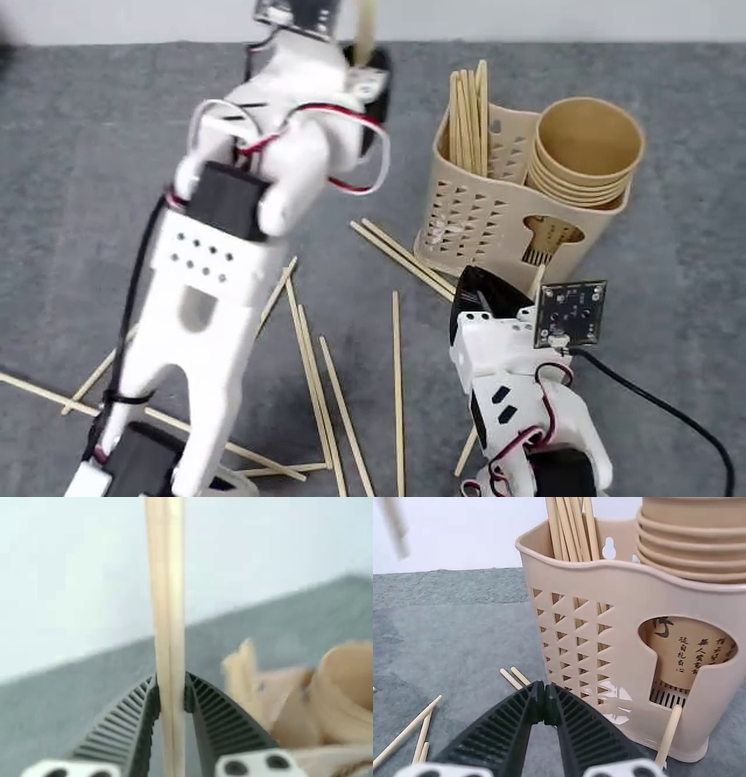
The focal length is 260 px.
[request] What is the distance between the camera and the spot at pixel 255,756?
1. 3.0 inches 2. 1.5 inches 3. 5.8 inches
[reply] 1
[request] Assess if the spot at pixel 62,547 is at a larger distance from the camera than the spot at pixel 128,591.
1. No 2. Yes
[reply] 1
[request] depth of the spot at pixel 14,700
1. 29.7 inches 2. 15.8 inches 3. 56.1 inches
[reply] 2
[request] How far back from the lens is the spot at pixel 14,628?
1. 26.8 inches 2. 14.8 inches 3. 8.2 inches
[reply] 2
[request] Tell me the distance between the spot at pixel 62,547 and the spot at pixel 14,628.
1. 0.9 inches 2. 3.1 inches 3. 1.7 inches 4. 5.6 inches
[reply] 4
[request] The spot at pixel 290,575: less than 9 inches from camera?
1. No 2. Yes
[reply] 1
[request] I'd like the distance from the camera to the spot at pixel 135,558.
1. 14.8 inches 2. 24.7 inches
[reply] 1
